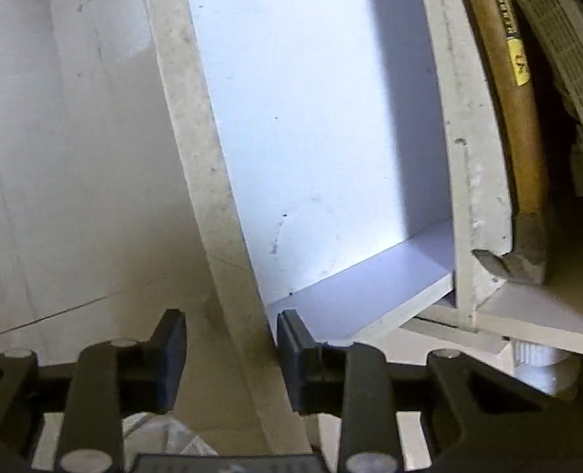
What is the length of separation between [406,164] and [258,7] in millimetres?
162

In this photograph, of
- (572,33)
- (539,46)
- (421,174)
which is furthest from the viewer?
(421,174)

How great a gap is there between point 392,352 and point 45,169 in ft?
0.833

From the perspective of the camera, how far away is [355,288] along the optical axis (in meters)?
0.294

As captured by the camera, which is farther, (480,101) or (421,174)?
(421,174)

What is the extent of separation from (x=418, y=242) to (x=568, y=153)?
0.436 ft

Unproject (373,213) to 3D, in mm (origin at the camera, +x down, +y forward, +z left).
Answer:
(-15, 340, -58)

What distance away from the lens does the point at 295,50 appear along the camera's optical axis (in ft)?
0.924

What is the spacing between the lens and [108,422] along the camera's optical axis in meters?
0.066

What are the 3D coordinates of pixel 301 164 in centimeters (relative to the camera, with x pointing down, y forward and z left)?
(-4.4, 29.5, -0.7)

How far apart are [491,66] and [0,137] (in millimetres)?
305

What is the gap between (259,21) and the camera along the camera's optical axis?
0.263 m

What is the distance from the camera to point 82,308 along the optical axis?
31.6 cm

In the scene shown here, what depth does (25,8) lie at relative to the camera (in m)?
0.260

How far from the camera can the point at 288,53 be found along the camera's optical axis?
278mm

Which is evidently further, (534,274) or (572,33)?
(534,274)

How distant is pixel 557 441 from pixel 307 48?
27.2cm

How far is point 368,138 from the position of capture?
329 mm

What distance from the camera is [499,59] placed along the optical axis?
247 mm

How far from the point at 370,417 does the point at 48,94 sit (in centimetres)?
29.6

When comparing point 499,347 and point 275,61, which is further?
point 275,61

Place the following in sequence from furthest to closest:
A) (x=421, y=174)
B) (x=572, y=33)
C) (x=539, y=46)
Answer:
(x=421, y=174)
(x=539, y=46)
(x=572, y=33)

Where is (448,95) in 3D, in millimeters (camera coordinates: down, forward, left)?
(-75, 249, -87)
